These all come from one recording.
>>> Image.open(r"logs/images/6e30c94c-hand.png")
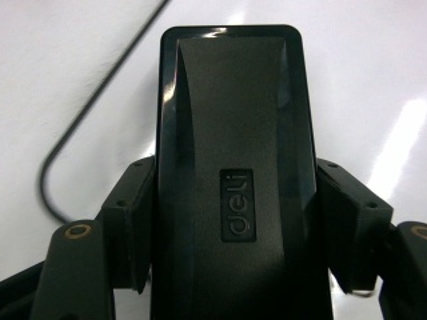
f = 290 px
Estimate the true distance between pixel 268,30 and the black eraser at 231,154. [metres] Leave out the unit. 0.042
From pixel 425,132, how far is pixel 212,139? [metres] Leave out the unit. 0.097
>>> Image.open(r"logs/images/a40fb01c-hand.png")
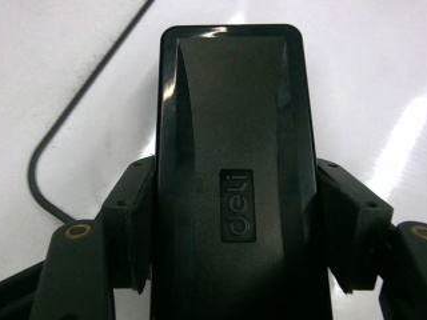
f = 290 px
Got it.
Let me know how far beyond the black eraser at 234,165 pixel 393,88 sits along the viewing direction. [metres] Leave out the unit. 0.049
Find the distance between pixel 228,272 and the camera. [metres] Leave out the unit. 0.069
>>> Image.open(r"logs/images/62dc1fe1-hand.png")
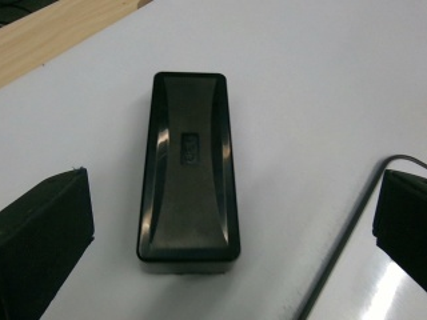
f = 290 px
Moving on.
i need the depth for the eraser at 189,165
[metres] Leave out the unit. 0.161
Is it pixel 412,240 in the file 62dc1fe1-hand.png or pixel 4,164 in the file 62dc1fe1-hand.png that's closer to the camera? pixel 412,240 in the file 62dc1fe1-hand.png
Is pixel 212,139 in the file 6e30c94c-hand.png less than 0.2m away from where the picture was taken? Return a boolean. True
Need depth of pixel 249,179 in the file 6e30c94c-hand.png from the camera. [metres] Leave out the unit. 0.076
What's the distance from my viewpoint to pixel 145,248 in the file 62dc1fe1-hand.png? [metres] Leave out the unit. 0.139
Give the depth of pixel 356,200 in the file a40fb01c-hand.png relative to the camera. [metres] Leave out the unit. 0.065
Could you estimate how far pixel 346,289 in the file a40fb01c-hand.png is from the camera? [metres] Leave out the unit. 0.069
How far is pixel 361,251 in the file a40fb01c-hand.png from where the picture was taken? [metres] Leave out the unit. 0.065
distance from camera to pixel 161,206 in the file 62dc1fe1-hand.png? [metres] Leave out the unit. 0.148
